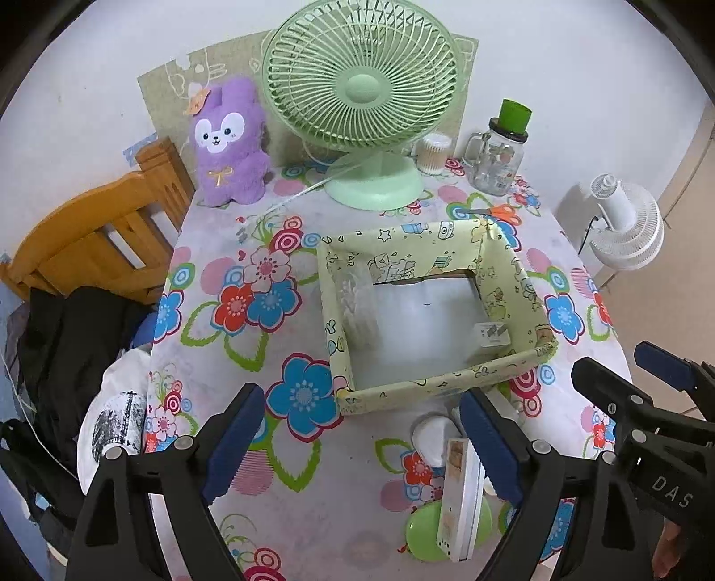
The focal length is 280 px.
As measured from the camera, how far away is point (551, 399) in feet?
0.892

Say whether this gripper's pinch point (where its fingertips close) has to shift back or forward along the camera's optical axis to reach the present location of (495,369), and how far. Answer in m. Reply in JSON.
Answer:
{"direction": "forward", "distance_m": 0.063}

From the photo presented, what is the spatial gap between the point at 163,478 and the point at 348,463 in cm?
22.7

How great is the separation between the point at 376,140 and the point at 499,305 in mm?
239

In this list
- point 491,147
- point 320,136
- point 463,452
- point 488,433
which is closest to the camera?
point 488,433

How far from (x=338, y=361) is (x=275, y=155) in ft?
1.494

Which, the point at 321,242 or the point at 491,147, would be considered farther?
the point at 491,147

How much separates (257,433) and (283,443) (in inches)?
1.21

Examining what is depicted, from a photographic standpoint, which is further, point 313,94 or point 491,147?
point 491,147

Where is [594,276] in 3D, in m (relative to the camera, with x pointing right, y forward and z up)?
(1.263, 1.073, 0.192)

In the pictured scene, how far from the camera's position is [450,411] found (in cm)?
27.2

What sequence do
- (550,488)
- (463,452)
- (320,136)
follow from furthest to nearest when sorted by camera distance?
(320,136)
(463,452)
(550,488)

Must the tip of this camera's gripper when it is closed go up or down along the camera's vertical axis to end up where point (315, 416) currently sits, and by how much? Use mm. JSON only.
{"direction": "down", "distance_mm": 74}

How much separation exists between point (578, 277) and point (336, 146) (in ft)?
1.449

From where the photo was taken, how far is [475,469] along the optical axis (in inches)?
7.45

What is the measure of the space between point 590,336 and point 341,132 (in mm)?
449

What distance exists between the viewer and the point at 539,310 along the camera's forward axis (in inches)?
8.61

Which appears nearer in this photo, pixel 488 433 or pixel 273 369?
pixel 488 433

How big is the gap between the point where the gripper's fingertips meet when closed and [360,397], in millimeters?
62

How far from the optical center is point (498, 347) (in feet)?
0.842

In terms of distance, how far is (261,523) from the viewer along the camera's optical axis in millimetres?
210

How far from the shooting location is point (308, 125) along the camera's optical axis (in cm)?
26.5

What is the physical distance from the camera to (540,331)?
21.6 cm

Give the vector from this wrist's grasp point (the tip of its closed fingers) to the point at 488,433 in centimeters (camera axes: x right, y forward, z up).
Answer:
(4.6, -4.7, -0.9)

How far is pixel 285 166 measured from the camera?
48.2 cm

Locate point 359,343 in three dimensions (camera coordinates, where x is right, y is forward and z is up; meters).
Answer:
(0.000, 0.280, -0.032)

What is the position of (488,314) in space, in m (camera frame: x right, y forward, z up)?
(0.155, 0.308, -0.003)
